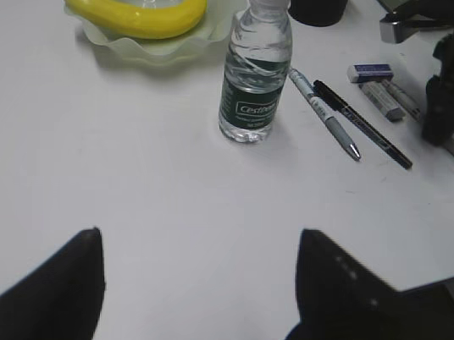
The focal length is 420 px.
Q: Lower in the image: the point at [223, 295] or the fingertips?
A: In the image, the point at [223, 295] appears lower than the fingertips.
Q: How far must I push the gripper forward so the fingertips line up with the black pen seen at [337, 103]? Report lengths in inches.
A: That'd be 14.0 in.
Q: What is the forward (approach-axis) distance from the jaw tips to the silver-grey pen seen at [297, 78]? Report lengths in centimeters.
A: Roughly 39.2 cm ahead of the tips.
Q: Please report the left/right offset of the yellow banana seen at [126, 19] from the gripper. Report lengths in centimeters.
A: 8.1 cm to the left.
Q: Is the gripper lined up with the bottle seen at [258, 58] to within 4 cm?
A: no
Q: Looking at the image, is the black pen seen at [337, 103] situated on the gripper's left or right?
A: The answer is right.
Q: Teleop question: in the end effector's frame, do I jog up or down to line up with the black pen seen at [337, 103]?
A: Move the gripper down.
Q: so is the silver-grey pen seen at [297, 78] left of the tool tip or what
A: no
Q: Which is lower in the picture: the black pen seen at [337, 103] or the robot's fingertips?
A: In the picture, the robot's fingertips appear lower than the black pen seen at [337, 103].
